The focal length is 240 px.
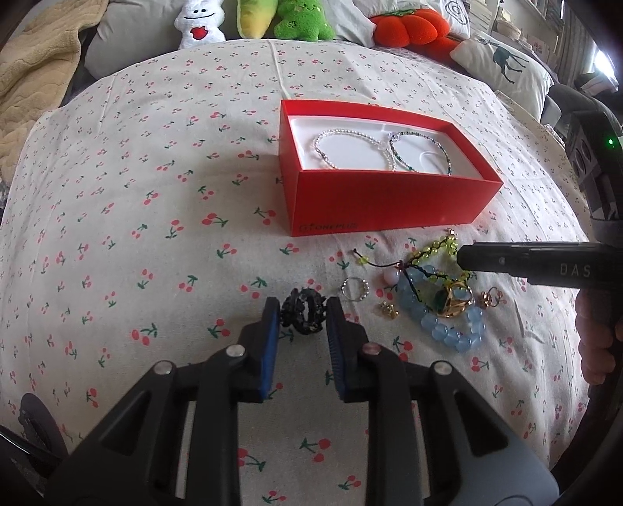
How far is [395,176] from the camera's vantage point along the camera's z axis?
0.413ft

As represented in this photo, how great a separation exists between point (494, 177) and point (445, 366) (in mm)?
179

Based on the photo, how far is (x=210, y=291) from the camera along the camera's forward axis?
0.427ft

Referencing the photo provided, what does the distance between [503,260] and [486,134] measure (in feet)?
1.186

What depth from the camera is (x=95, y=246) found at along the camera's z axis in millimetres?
137

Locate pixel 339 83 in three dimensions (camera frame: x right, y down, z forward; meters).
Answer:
(0.058, -0.243, 0.298)

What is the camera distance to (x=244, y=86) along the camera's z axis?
27.9 cm

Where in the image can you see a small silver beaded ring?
(354, 289)

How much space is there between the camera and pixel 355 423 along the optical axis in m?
0.096

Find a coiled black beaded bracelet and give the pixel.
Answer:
(305, 312)

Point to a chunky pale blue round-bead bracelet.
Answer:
[447, 318]

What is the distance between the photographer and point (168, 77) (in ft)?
0.866

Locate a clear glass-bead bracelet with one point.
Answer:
(350, 150)

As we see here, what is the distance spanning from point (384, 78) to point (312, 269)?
385 mm

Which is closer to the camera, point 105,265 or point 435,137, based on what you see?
point 105,265

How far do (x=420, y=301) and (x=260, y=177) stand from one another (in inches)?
5.89

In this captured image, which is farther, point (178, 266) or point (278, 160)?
point (278, 160)

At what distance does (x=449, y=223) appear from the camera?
7.01 inches

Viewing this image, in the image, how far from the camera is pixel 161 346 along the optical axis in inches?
4.35

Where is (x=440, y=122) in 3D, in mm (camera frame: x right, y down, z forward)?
(141, -124, 188)

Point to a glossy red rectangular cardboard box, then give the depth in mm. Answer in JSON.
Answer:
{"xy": [373, 202], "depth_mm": 143}

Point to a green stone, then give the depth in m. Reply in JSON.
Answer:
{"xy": [453, 299], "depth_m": 0.137}
